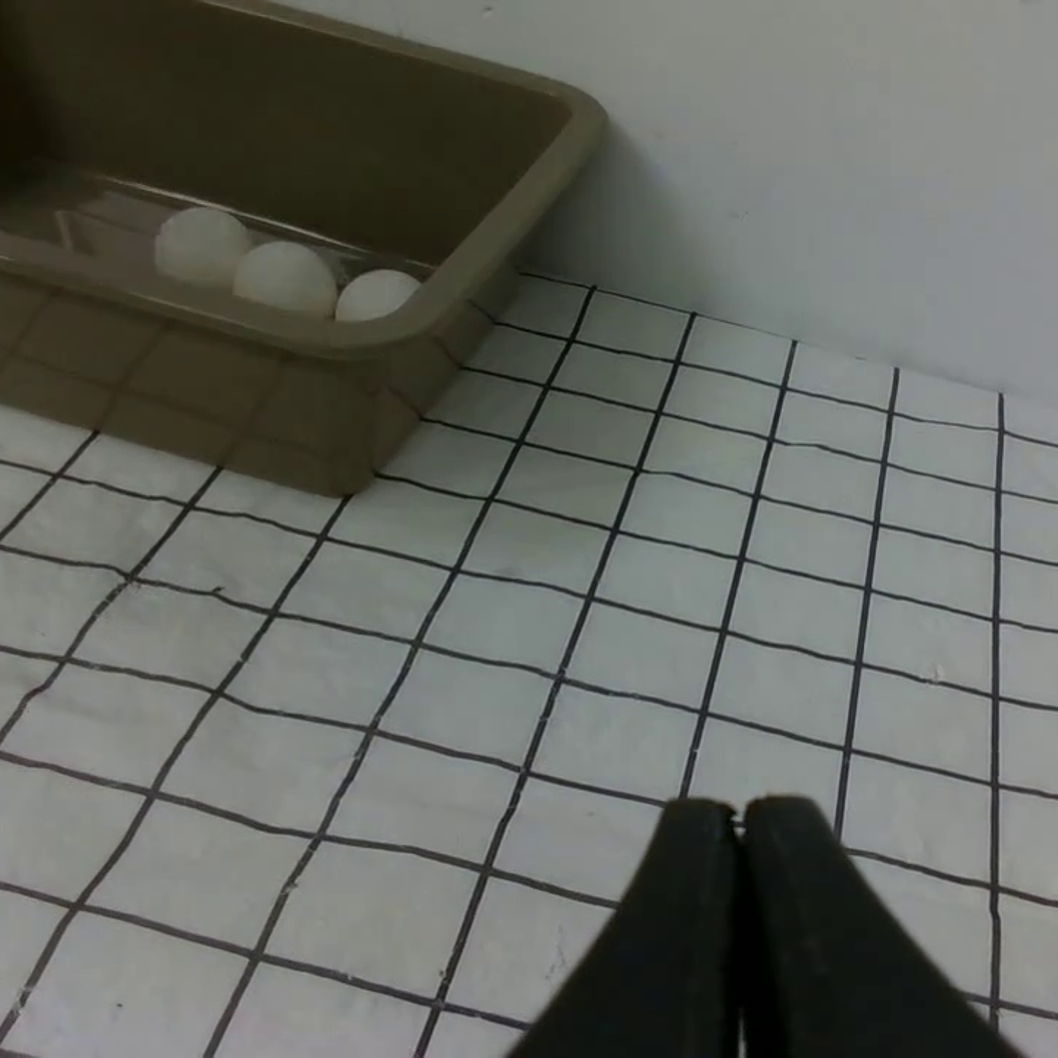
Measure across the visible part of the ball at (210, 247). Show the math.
Real size ≈ 3.3 cm
Opposite edges: (158, 234), (243, 256)
Size in pixels = √((243 − 158)² + (256 − 234)²) = 88 px
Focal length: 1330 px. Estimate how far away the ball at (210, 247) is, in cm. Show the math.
Distance = focal length × real size / size in pixels = 1330 × 3.3 / 88 = 49.9 cm
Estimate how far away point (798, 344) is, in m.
0.609
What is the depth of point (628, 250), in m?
0.603
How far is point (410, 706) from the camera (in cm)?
41.3
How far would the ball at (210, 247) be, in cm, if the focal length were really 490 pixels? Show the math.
Distance = focal length × real size / size in pixels = 490 × 3.3 / 88 = 18.4 cm
